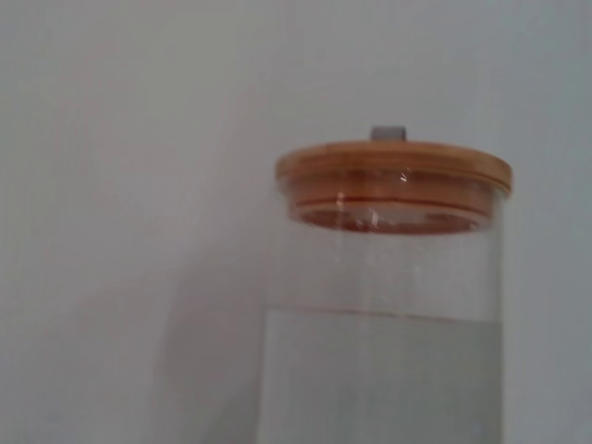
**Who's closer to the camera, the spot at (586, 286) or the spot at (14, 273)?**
the spot at (14, 273)

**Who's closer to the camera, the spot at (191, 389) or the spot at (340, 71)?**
the spot at (191, 389)

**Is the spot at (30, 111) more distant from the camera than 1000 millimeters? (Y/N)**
N

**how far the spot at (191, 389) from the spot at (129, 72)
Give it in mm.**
approximately 250 millimeters

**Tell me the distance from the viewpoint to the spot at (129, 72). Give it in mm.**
approximately 449 millimeters

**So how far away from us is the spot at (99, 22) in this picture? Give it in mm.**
approximately 454 millimeters

